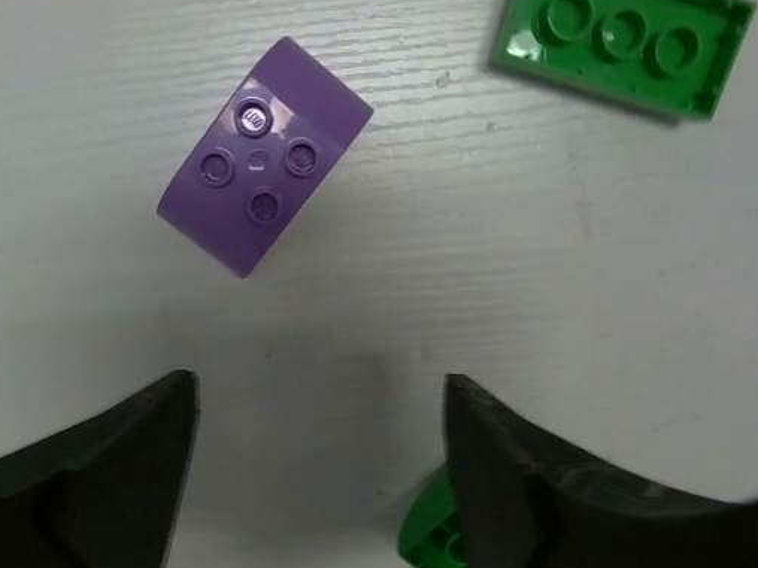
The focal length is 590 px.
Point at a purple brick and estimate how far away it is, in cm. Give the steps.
Pixel: (291, 118)
Edge pixels: (197, 242), (328, 71)
Size in pixels = √((328 − 197)² + (242 − 71)²) = 215 px
Actual size ≈ 6.0 cm
Depth = focal length × actual size / size in pixels = 590 × 6.0 / 215 = 16.5 cm
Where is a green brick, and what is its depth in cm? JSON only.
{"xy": [633, 33], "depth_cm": 16.0}
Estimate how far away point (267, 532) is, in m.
0.205
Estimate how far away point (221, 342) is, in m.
0.187
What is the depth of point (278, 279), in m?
0.183
